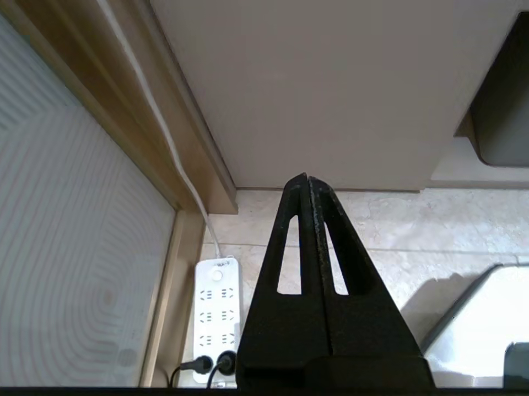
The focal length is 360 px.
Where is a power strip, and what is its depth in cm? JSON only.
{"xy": [219, 273], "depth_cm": 73.8}
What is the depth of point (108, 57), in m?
0.41
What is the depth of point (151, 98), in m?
0.43
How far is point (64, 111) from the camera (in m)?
0.40
